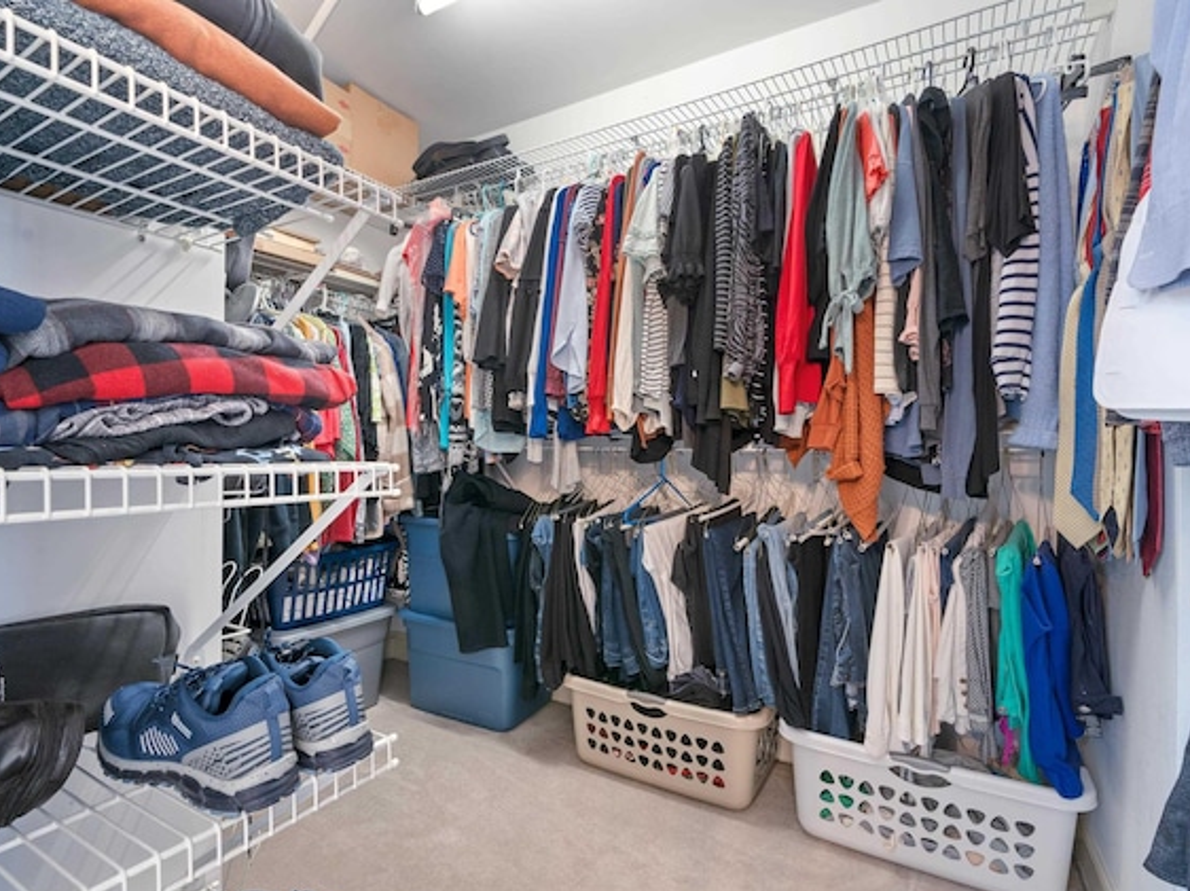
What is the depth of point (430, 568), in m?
2.25
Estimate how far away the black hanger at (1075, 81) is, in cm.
140.2
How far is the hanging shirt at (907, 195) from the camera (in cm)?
136.5
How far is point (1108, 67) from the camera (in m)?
1.30
